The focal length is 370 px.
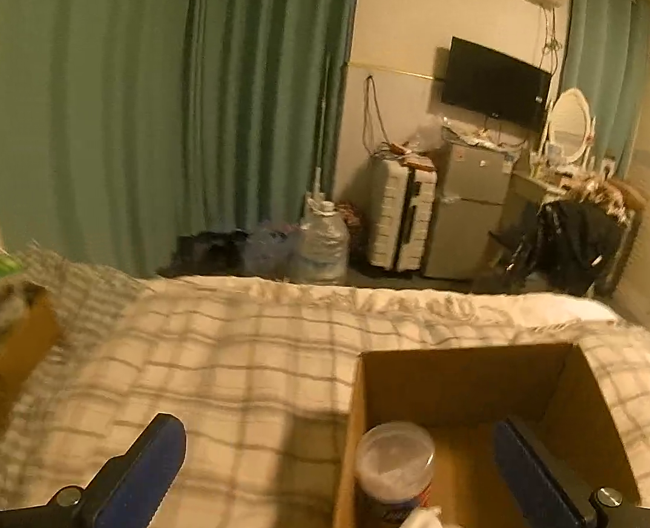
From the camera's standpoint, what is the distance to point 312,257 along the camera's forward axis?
1.733 m

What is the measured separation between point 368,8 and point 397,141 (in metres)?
0.866

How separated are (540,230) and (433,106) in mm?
1125

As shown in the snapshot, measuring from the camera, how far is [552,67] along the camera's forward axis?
75.99 inches

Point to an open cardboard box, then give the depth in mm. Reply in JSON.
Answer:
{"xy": [581, 381], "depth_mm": 271}

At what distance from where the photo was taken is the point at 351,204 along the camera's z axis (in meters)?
2.314

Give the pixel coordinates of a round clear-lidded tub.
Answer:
[393,464]

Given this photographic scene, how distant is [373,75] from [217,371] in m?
2.065

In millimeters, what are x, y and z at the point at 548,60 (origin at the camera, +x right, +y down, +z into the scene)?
(1464, -1435, 1913)

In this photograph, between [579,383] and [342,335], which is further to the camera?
[342,335]

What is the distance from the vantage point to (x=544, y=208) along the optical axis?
128.9cm

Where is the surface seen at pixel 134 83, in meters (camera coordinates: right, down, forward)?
(-0.781, -0.767, 1.268)

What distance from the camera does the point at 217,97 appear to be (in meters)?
2.004

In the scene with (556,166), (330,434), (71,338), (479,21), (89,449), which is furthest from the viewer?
(556,166)

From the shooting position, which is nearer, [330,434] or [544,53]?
[330,434]

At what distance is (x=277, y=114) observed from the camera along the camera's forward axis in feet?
6.797

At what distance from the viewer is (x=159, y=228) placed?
1.814 meters

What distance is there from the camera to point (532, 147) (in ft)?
6.916

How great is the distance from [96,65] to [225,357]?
114.6 centimetres

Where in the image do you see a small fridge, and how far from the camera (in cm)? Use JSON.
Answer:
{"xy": [473, 212], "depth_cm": 195.2}
